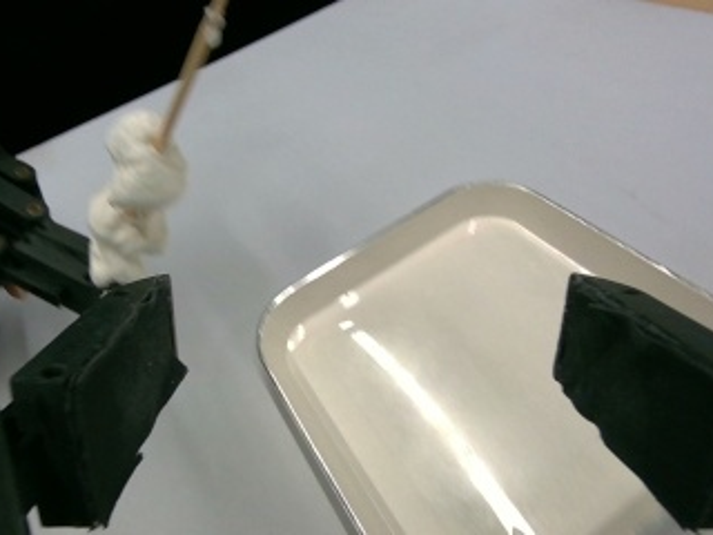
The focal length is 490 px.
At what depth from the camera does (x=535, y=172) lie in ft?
0.89

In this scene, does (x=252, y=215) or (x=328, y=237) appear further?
(x=252, y=215)

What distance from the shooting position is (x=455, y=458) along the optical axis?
7.00 inches

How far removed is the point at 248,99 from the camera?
40.3cm

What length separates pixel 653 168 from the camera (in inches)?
10.09

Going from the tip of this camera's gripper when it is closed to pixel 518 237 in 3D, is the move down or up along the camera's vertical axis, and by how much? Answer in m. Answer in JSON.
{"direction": "up", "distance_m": 0.021}

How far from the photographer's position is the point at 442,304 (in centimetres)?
22.4

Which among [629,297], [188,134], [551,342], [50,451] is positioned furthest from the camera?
[188,134]

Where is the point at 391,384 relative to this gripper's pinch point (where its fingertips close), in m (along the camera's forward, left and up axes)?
(0.089, -0.013, -0.042)

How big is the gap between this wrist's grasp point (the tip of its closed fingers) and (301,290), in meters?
0.12

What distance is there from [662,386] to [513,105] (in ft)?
0.92

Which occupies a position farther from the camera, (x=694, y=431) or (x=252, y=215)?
(x=252, y=215)

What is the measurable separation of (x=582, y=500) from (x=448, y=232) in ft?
0.43

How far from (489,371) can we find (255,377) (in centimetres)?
10.2

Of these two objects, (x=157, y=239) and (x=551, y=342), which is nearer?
(x=157, y=239)

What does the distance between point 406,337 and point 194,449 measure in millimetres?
103

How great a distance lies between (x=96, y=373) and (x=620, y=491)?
16.5 centimetres

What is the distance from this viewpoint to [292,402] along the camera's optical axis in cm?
19.1

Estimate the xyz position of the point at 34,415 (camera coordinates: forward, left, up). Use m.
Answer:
(0.058, 0.041, -0.019)

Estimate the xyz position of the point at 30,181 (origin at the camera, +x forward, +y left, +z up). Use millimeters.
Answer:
(183, 130, 34)

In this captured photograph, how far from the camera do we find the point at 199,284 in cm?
26.7

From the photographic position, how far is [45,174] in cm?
38.9

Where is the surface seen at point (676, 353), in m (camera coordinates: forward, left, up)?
(0.071, -0.045, -0.012)

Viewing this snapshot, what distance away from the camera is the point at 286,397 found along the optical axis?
188 mm

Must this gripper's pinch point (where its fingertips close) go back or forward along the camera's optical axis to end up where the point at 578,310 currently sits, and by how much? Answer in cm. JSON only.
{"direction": "back", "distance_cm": 2.1}

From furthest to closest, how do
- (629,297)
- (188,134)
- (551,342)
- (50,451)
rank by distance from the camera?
(188,134) → (551,342) → (629,297) → (50,451)
